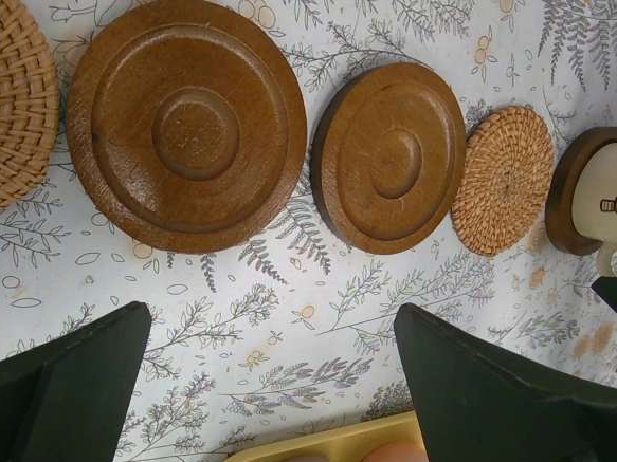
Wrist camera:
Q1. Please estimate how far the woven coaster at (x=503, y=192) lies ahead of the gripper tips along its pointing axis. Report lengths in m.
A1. 0.145 meters

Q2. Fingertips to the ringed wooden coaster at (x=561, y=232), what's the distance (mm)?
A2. 301 millimeters

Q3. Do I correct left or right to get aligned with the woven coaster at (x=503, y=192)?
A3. Right

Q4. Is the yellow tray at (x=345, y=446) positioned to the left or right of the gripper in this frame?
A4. Right

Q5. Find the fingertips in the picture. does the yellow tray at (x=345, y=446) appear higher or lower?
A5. Lower

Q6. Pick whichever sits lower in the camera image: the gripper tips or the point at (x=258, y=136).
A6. The gripper tips

